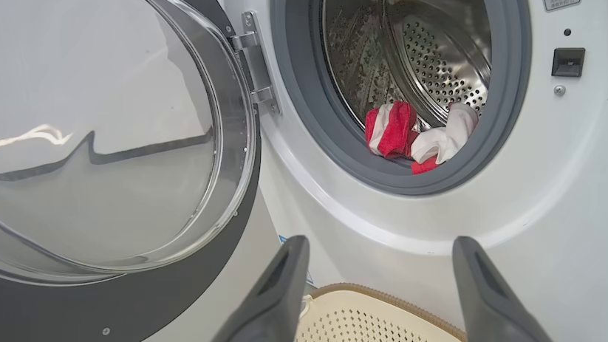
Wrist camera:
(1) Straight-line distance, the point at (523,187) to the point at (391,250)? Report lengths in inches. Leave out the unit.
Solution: 8.0
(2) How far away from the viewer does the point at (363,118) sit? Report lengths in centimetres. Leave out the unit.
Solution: 54.9
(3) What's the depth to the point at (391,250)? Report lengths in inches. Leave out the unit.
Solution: 18.4
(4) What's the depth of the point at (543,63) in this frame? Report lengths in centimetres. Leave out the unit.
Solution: 26.3
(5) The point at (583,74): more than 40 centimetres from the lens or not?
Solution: No
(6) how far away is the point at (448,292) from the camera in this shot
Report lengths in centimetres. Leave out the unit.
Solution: 41.5
